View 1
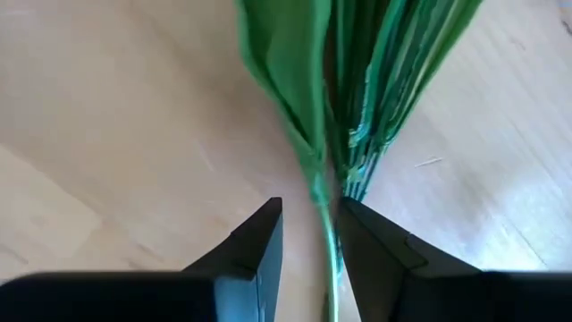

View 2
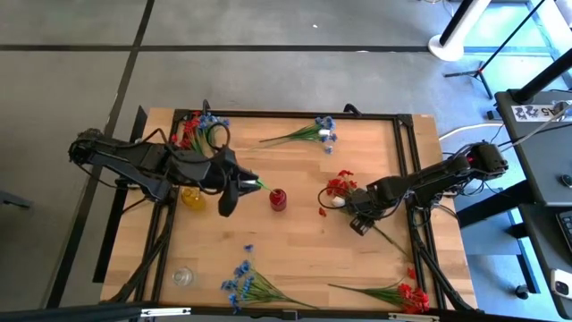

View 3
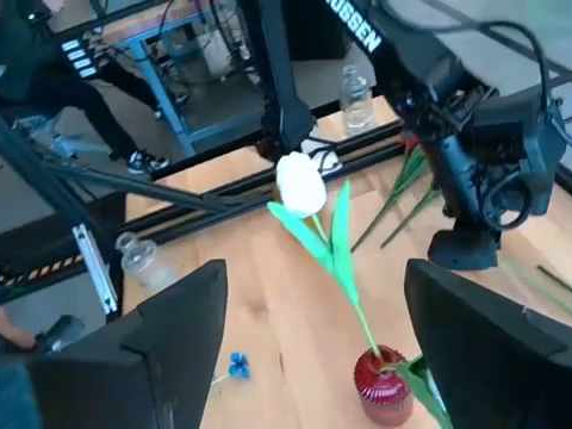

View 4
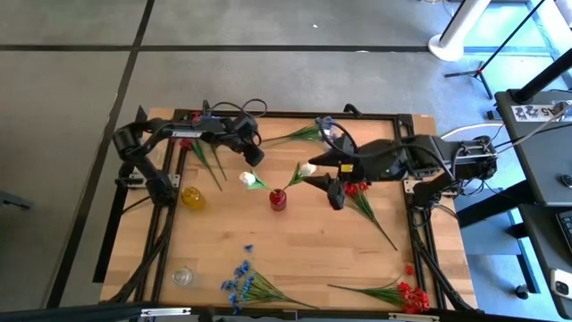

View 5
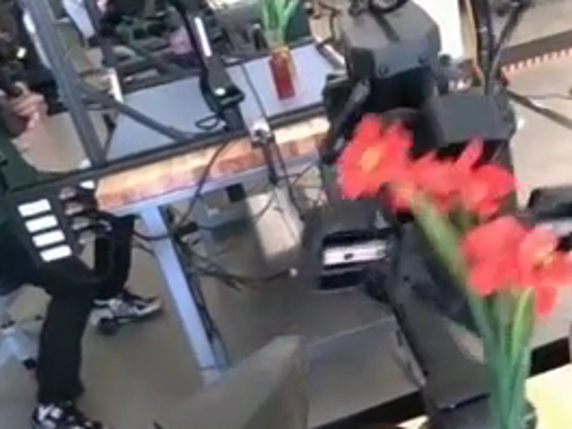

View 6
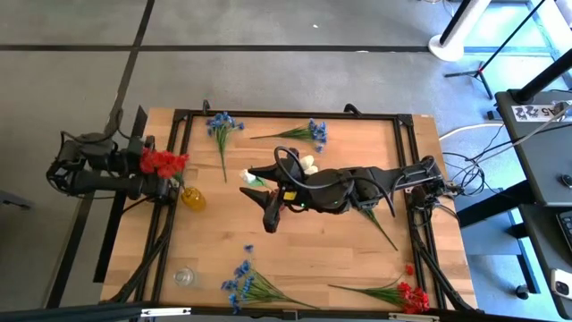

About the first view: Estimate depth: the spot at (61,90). Roughly 0.125 metres.
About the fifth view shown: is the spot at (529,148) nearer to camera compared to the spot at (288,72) No.
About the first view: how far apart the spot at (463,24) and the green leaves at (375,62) About 0.029 metres, straight-line.
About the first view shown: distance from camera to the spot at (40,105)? Depth: 0.129 metres.
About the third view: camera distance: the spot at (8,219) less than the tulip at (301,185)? No.
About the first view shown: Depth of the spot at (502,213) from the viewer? 0.125 metres, roughly.
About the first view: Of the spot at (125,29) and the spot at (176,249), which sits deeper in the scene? The spot at (176,249) is more distant.
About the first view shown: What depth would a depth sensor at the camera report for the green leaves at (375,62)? 0.091 metres from the camera.
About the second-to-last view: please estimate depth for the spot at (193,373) It's about 2.458 metres away.
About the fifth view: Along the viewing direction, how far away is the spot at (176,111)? Looks like 2.077 metres.
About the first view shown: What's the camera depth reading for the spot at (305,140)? Estimated at 0.105 metres.
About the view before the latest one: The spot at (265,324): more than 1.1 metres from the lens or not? Yes.
